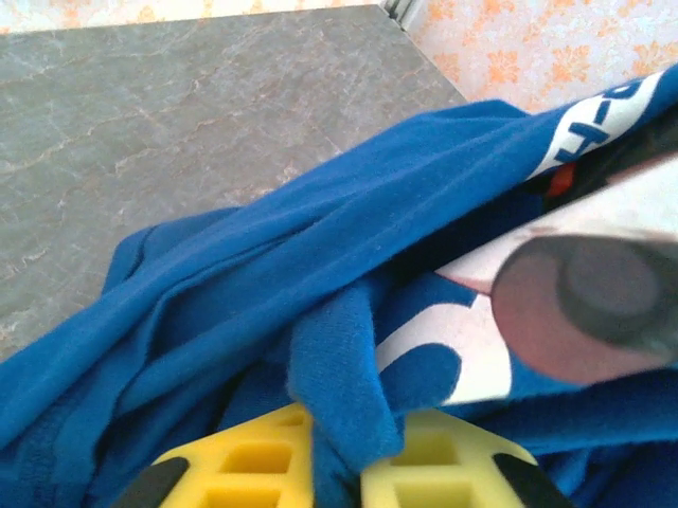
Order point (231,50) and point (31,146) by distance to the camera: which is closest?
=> Point (31,146)
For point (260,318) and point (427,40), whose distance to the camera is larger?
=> Point (427,40)
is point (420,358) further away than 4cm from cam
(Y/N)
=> Y
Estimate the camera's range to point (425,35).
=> Approx. 68.3cm
